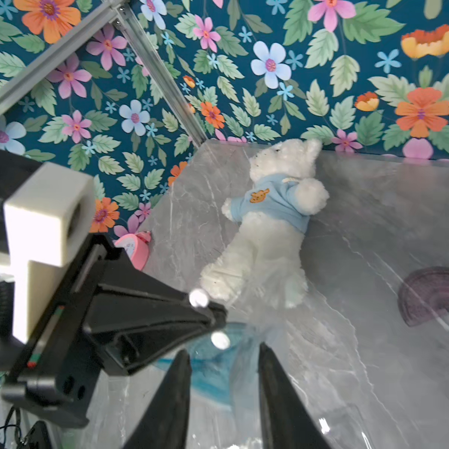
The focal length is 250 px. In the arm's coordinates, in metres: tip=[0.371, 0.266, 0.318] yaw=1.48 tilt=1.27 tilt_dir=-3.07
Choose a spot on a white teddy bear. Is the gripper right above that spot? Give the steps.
White teddy bear: pixel (286, 197)
Where the gripper would land: (341, 440)
Error right in the image: about 0.020 m (as if seen from straight overhead; perspective puts the point's pixel left of the landing spot)
Error up in the image: about 0.275 m
Image right, in the arm's axes = (cos(yaw), sin(yaw)) = (cos(1.48), sin(1.48)) = (0.091, 0.996)
Image up, in the arm's axes = (-sin(yaw), cos(yaw)) = (-0.996, 0.091)
Move = error right * image right + error up * image up = 0.020 * (0.091, 0.996) + 0.275 * (-0.996, 0.091) = (-0.272, 0.045) m
Target = tip + move = (0.371, 0.266) + (-0.272, 0.045) = (0.099, 0.311) m
Length of the move = sqrt((-0.272)^2 + 0.045^2) = 0.276 m
Lined up (within 0.02 m)? 0.276 >= 0.02, so no
